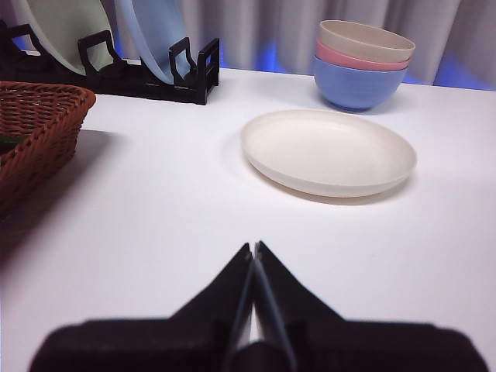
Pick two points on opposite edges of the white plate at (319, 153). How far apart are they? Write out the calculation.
Actual size ≈ 18.9 cm
Edges: (241, 138), (412, 168)
Apparent size = √((412 - 241)² + (168 - 138)²) = 174 px
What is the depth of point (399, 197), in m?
0.37
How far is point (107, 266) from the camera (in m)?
0.26
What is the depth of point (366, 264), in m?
0.28
